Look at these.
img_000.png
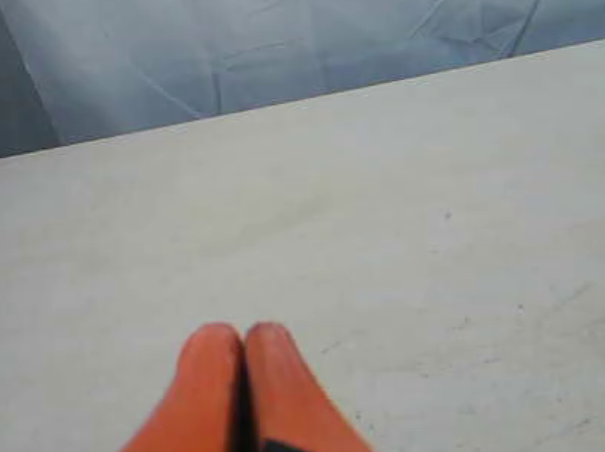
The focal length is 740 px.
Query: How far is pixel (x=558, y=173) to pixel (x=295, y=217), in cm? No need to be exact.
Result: 18
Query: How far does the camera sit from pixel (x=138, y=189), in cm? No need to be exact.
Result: 61
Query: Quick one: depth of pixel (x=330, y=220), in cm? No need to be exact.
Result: 51
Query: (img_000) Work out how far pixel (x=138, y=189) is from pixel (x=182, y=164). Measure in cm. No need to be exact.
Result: 5
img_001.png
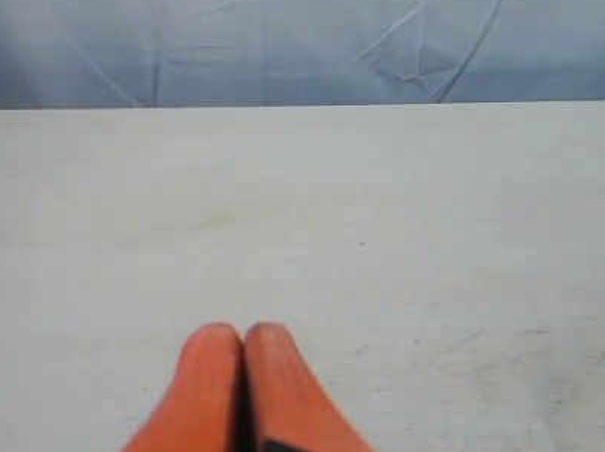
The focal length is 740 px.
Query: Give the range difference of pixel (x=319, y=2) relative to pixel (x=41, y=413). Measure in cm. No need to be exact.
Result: 34
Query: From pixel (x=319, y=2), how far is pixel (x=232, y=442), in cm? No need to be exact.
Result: 67
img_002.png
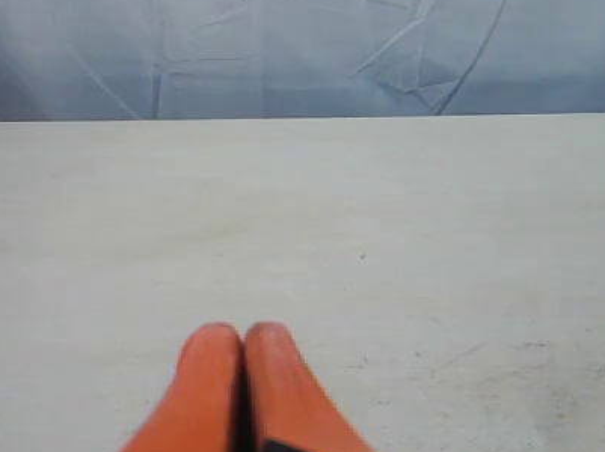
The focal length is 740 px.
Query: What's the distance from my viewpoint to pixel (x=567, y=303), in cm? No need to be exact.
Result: 46
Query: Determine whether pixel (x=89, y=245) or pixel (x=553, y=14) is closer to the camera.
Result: pixel (x=89, y=245)
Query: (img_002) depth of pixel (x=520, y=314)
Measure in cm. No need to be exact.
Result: 45
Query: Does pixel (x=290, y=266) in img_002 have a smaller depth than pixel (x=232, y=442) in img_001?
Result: no
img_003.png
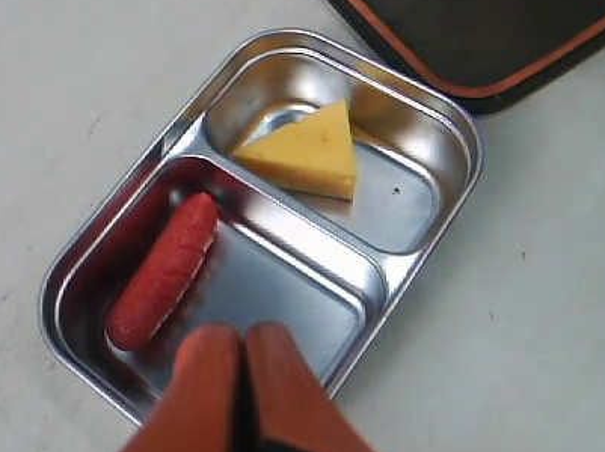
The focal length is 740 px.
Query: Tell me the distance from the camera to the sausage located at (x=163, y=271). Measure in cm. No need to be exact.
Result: 39
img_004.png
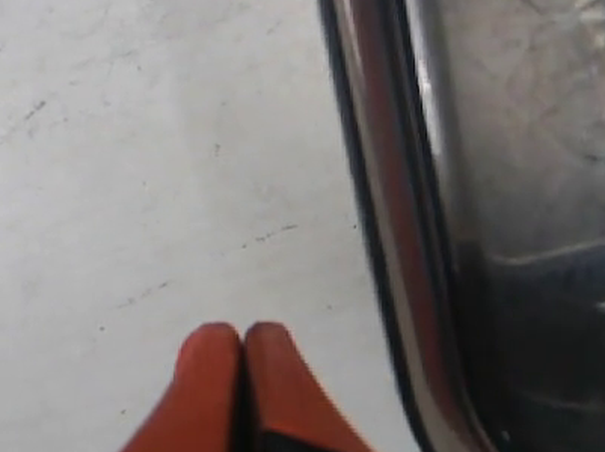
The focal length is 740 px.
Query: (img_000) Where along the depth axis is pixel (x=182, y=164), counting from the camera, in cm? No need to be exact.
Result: 63
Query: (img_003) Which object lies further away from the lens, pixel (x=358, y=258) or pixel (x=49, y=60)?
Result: pixel (x=49, y=60)
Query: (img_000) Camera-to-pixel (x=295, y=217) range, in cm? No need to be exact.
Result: 52
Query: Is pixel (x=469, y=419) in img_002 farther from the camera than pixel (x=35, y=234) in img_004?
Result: yes
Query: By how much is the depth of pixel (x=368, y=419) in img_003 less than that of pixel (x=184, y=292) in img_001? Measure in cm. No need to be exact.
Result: 6
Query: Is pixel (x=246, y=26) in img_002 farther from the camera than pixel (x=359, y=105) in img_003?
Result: yes
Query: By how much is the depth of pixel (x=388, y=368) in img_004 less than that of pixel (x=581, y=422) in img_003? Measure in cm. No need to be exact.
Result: 19
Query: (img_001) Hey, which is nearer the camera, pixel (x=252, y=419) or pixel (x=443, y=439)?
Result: pixel (x=252, y=419)
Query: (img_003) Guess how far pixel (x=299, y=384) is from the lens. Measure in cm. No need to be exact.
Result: 10
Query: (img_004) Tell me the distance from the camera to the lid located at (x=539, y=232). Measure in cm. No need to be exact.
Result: 18
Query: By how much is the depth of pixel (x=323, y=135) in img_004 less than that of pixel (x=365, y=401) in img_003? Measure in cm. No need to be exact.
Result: 21
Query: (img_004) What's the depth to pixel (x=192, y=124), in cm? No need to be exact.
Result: 18
